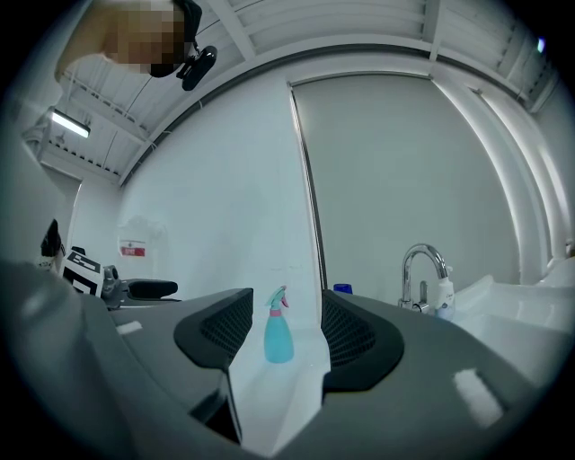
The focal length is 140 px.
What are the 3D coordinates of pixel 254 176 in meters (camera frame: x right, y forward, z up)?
(-0.143, 0.561, 0.220)

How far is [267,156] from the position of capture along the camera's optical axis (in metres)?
0.565

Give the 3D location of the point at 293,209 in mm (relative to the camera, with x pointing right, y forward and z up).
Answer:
(20, 474, 61)

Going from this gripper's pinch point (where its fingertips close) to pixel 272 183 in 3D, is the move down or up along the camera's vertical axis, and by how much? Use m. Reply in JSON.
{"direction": "up", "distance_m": 0.226}

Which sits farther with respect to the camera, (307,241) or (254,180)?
(254,180)

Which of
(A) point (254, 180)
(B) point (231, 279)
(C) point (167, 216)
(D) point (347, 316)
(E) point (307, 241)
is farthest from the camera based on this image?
(C) point (167, 216)

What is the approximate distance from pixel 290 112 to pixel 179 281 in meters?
1.087

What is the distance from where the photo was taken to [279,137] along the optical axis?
22.45 inches

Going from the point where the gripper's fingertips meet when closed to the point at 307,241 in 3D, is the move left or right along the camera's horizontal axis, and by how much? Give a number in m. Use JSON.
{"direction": "right", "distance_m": 0.072}

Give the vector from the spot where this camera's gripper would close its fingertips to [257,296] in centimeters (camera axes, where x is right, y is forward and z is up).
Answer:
(-10.0, 34.1, -19.3)

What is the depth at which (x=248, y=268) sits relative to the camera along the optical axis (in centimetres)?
48.0

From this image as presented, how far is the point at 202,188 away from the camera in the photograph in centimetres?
66.6

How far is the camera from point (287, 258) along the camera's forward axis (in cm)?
44.4

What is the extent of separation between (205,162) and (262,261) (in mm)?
720

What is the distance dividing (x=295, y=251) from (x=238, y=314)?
0.370 m

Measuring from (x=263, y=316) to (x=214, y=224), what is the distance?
1.451ft

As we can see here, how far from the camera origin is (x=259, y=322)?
0.424 meters

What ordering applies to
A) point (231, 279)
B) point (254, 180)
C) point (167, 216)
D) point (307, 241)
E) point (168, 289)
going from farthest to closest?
1. point (167, 216)
2. point (254, 180)
3. point (231, 279)
4. point (307, 241)
5. point (168, 289)

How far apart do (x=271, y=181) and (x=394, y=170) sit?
1.863 feet

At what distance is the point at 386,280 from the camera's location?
1.463ft

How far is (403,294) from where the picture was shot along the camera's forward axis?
27.2 cm

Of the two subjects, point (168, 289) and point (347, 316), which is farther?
point (168, 289)

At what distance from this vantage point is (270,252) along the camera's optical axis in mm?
467

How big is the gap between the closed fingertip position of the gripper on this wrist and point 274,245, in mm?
363

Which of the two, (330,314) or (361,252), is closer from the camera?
(330,314)

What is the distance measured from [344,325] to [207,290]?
2.093 ft

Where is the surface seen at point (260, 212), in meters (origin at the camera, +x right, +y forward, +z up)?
(-0.102, 0.512, 0.056)
